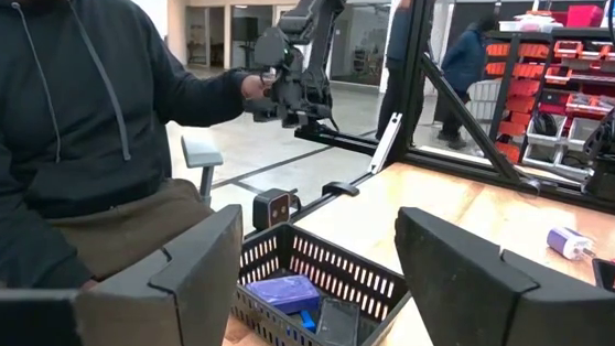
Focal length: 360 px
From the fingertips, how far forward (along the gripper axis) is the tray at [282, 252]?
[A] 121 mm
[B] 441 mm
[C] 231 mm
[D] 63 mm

C

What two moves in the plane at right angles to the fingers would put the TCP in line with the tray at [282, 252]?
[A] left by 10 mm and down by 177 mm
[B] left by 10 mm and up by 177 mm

A

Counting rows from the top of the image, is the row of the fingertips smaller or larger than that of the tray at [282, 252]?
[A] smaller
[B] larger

A

